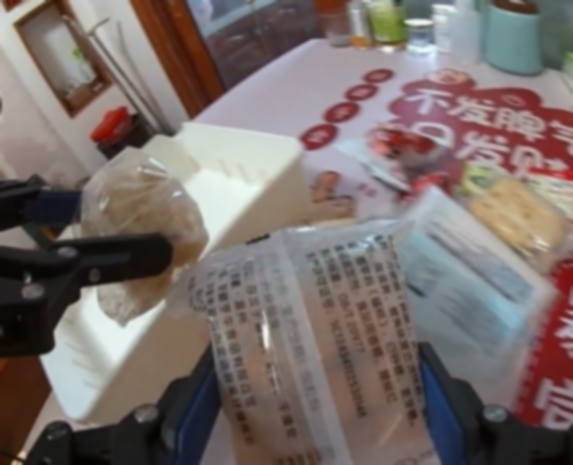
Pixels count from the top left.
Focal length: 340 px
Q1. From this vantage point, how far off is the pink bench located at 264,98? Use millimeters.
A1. 594 millimeters

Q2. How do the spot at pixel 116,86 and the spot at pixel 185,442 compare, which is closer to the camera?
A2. The spot at pixel 185,442

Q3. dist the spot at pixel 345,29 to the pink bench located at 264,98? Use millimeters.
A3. 263 millimeters

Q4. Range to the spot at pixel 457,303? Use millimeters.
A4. 211 millimeters

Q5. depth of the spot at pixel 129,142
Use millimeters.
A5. 1314 millimeters

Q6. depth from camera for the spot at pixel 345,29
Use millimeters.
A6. 634 millimeters

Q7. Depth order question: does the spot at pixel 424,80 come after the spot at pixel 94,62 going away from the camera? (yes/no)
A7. No

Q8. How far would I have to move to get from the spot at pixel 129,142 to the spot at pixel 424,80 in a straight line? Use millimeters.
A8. 1245 millimeters

